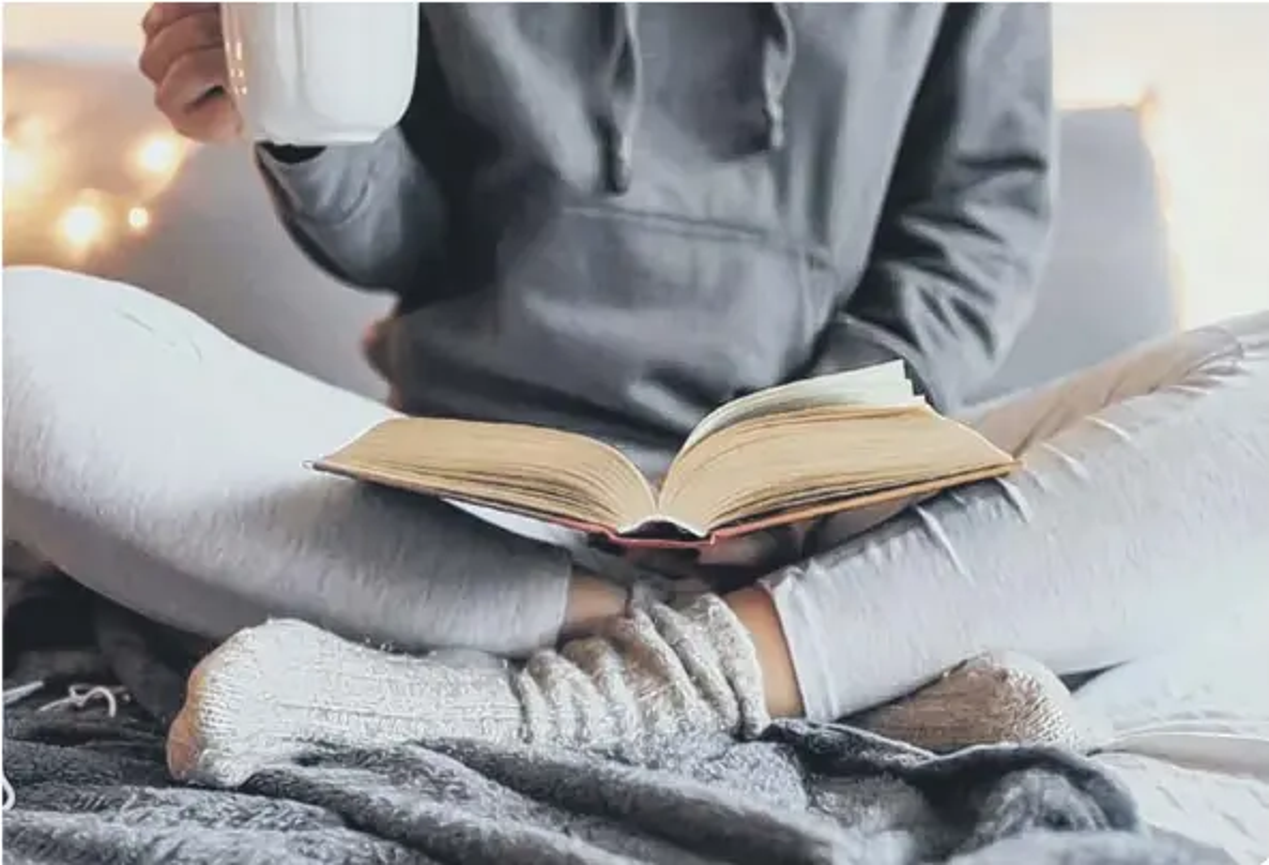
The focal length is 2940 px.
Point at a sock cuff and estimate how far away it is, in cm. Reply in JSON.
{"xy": [717, 651], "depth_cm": 120.8}
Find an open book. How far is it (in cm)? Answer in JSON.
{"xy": [711, 465], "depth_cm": 120.9}
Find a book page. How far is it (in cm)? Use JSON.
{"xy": [820, 461], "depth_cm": 119.4}
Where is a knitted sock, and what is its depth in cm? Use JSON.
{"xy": [467, 699], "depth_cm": 119.8}
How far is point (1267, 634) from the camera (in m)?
1.32
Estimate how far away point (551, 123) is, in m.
1.46
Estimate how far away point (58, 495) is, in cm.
125.5
